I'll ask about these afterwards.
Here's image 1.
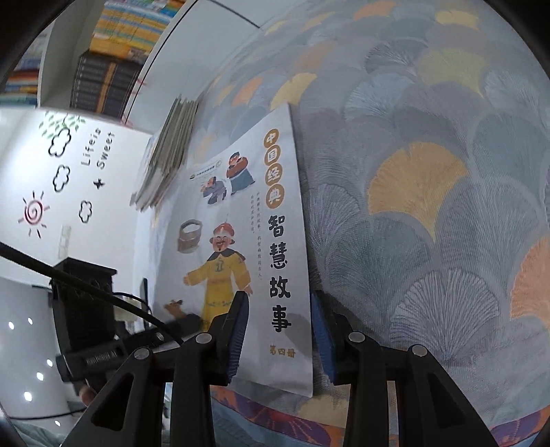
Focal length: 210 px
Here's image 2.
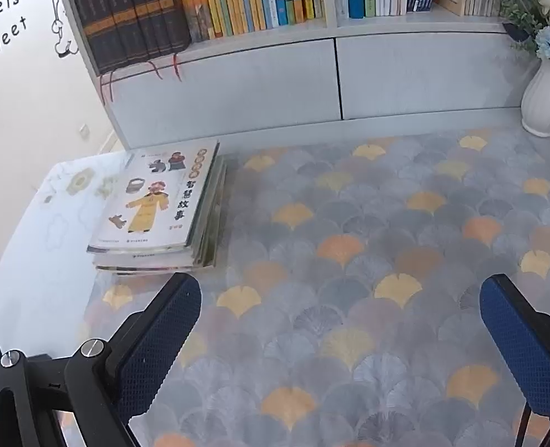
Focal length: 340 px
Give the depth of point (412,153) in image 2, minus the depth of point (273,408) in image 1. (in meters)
0.400
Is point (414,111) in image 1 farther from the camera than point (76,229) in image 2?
No
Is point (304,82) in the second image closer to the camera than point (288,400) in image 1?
No
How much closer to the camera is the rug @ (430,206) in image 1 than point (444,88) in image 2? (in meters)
0.478
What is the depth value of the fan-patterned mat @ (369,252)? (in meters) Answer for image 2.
0.419
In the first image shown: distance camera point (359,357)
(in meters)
0.063
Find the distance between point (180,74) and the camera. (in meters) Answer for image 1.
0.377
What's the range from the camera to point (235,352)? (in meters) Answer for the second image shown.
0.373
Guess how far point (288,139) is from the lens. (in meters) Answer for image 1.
0.146
